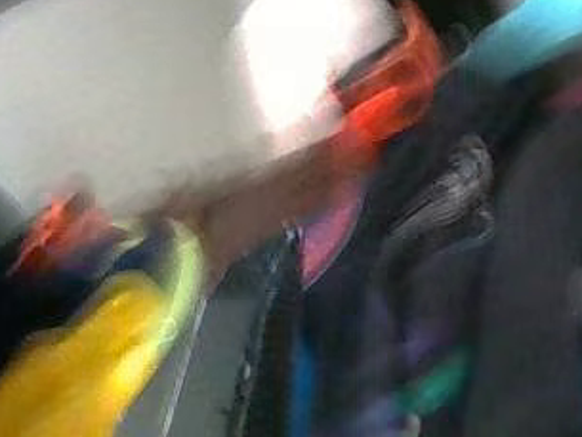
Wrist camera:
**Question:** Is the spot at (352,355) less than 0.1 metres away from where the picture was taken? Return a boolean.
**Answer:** False

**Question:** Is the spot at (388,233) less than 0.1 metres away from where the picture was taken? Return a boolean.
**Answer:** False

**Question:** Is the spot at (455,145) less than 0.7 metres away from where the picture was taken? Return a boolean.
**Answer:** True

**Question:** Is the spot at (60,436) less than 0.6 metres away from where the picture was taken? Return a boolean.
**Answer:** True

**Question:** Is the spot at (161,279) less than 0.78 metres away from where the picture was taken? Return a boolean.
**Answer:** True

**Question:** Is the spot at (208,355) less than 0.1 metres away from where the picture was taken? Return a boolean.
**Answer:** True

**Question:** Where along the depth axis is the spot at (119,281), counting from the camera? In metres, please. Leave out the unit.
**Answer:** 0.393

